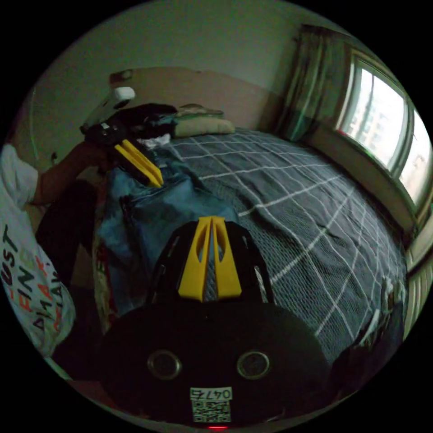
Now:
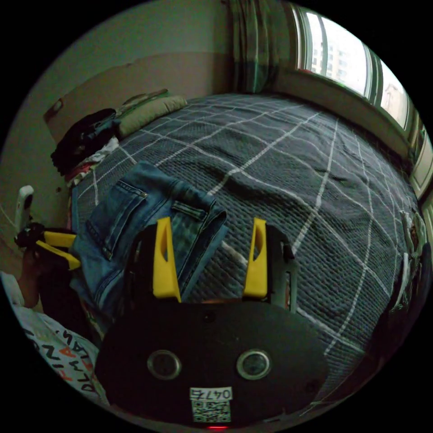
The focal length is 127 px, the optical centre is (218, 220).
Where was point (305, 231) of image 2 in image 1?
[295, 261]
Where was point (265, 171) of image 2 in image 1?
[280, 213]
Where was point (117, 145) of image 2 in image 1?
[168, 142]
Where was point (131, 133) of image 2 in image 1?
[183, 137]
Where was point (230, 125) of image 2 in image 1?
[265, 168]
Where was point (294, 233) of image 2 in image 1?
[288, 260]
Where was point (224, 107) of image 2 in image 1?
[263, 147]
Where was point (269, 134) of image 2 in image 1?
[291, 185]
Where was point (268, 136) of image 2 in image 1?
[290, 187]
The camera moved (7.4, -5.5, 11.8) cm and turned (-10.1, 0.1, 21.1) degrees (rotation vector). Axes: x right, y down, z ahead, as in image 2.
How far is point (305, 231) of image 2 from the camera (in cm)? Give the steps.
Match in image 1: (295, 261)
Lens distortion: too large to triangulate
Depth ~ 26.2 cm
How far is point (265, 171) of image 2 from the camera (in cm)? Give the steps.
Match in image 1: (280, 213)
Lens distortion: too large to triangulate
Depth ~ 36.7 cm
